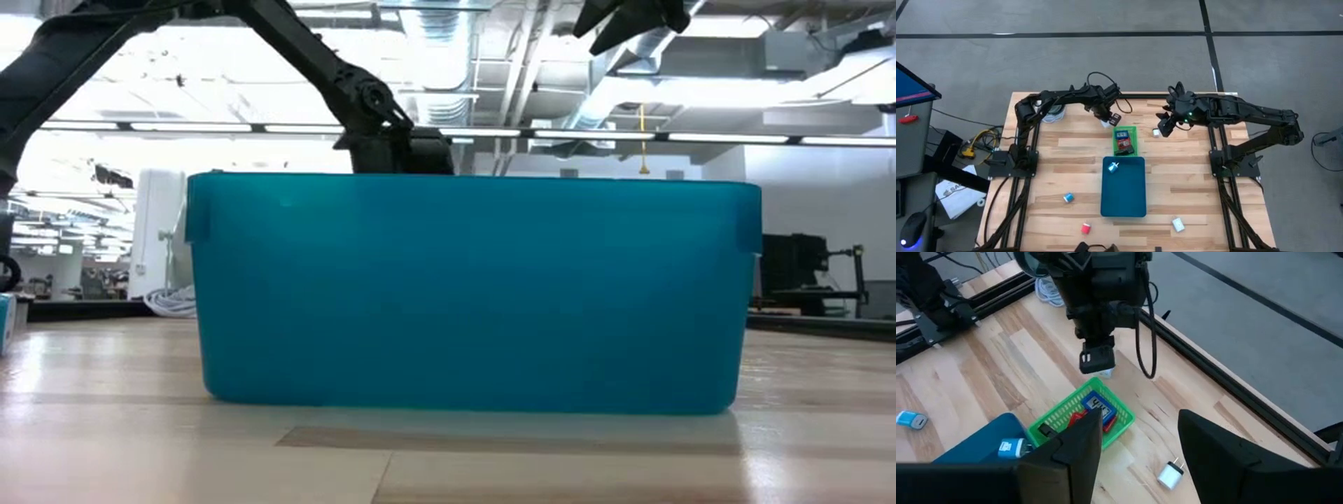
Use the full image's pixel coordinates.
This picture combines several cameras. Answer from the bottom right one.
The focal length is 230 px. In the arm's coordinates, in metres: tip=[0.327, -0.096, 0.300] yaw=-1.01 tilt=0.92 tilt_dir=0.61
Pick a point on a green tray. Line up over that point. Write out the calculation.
Green tray: pixel (1064, 413)
Going straight down, the gripper lands at: (1137, 491)
Offset right in the picture ~ -0.131 m
Offset up in the picture ~ 0.127 m
Picture right, in the arm's axes = (cos(yaw), sin(yaw)) = (cos(-1.01), sin(-1.01)) = (0.532, -0.847)
Picture up, in the arm's axes = (-sin(yaw), cos(yaw)) = (0.847, 0.532)
Move = offset right * picture right + offset up * picture up = -0.131 * (0.532, -0.847) + 0.127 * (0.847, 0.532) = (0.038, 0.179) m
Goal = tip + move = (0.327, -0.096) + (0.038, 0.179) = (0.365, 0.083) m
Length of the move = sqrt(0.038**2 + 0.179**2) = 0.183 m
Lined up to begin with (within 0.02 m)? 0.183 >= 0.02, so no
